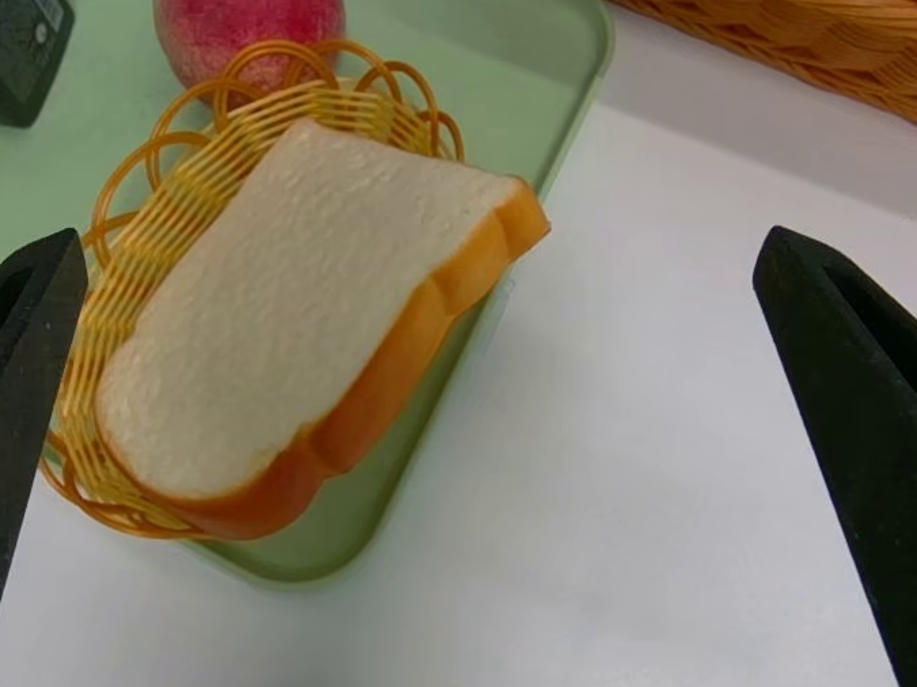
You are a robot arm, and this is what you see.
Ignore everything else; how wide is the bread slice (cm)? 13 cm.
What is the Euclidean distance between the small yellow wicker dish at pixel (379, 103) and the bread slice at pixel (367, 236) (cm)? 8 cm.
